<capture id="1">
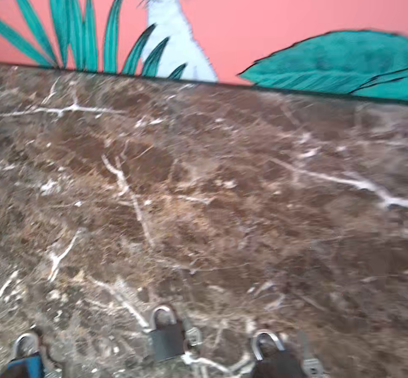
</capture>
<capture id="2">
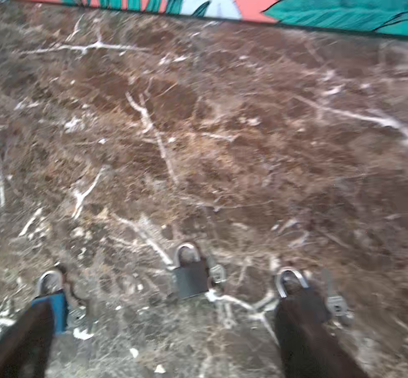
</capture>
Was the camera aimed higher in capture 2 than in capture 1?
no

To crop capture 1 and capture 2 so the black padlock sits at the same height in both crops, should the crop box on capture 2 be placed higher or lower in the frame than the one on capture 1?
higher

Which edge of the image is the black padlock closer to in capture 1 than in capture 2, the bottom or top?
bottom

